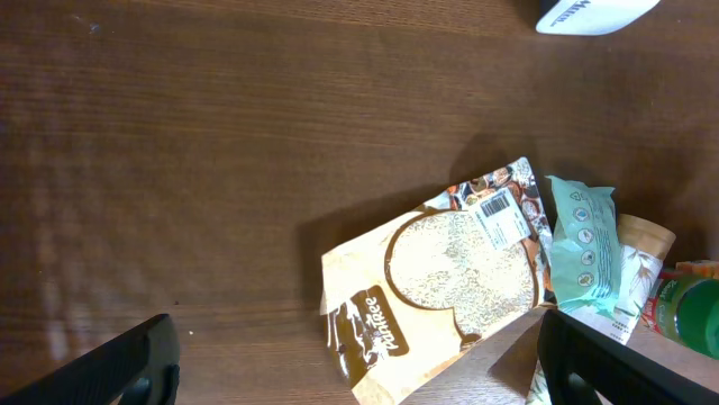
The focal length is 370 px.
Prompt: Would cropping away the right half of this picture keep the green lid in view?
(a) yes
(b) no
Response: (b)

Prompt: If you swept your gaze across the photo from one side edge to the other, which edge, left or right, should you start from to reach the green lid as early as possible?
(a) right
(b) left
Response: (a)

